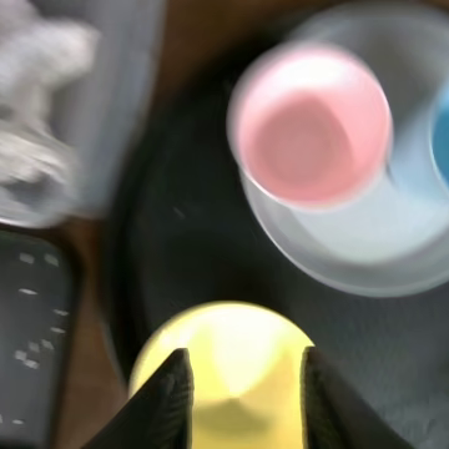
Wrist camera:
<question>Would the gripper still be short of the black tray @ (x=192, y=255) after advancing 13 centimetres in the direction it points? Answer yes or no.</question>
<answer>Yes.</answer>
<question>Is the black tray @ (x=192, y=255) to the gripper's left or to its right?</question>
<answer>Left.</answer>
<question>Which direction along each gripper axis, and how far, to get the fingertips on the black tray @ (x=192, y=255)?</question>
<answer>Left by 4.1 centimetres, down by 7.2 centimetres, forward by 17.7 centimetres.</answer>
